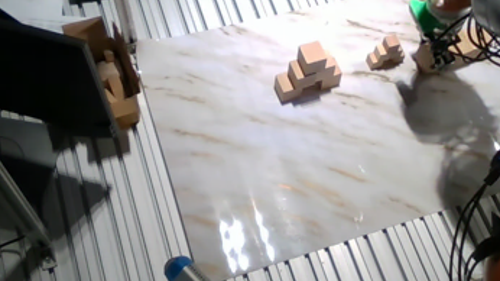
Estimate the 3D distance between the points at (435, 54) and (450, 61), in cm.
4.7
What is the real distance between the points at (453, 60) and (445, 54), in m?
0.021
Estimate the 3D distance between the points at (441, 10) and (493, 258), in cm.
52.3
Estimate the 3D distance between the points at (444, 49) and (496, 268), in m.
0.624
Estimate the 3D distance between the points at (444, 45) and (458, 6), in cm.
21.5
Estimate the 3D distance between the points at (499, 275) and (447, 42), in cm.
61.9
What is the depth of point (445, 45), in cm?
144.6
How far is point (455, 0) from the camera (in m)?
1.210
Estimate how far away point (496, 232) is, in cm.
99.9
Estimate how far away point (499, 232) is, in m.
0.991
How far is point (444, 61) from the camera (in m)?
1.461
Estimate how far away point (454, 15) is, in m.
1.283
